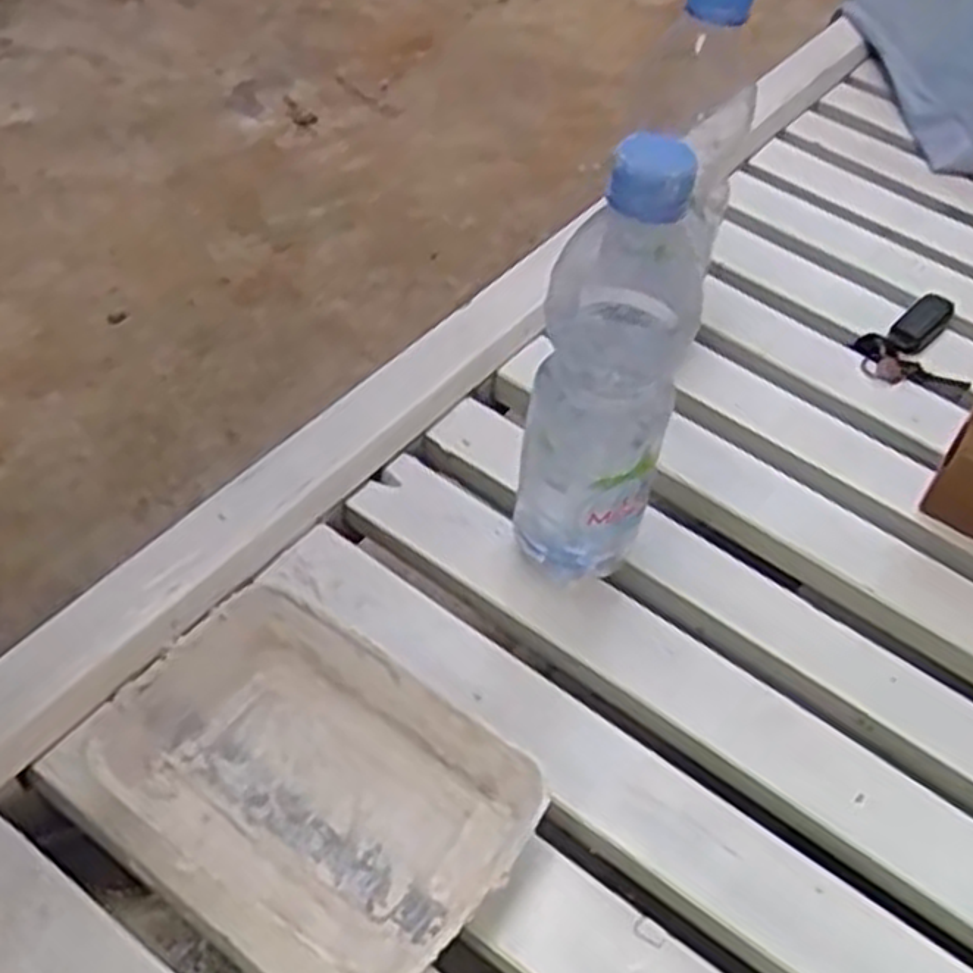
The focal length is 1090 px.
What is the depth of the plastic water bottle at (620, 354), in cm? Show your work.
Edges: (662, 136), (561, 578)
True size ≈ 20.8 cm
Size in pixels = √((662 − 561)² + (578 − 136)²) = 453 px
Depth = focal length × true size ÷ size in pixels = 1090 × 20.8 ÷ 453 = 50.0 cm
